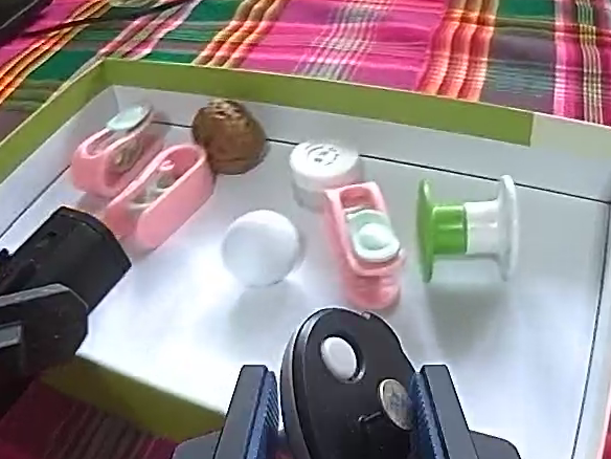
**Question:** With the gripper opened to 10 mm, will the white ball at (262, 247) fit between the fingers?
**Answer:** no

**Question:** The green spool at (461, 230) and the white ball at (262, 247): distance in millimetres? Just the number.
**Answer:** 66

